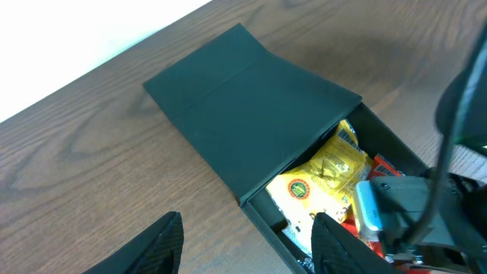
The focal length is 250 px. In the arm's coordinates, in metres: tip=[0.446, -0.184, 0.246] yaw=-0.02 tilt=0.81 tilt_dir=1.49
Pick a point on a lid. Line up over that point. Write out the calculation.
Lid: pixel (251, 107)
Going straight down, the gripper lands at: (232, 227)
Offset right in the picture ≈ 0.021 m
Offset up in the picture ≈ 0.158 m
Picture right, in the arm's axes = (cos(yaw), sin(yaw)) = (cos(-0.02), sin(-0.02)) = (1.000, -0.020)
Picture up, in the arm's axes = (-sin(yaw), cos(yaw)) = (0.020, 1.000)
Move = offset right × picture right + offset up × picture up = 0.021 × (1.000, -0.020) + 0.158 × (0.020, 1.000) = (0.024, 0.158) m
New position = tip + move = (0.446, -0.184) + (0.024, 0.158) = (0.470, -0.026) m
Length of the move = √(0.024² + 0.158²) = 0.160 m
Lined up before moving (within 0.02 m)? 0.160 ≥ 0.02, so no
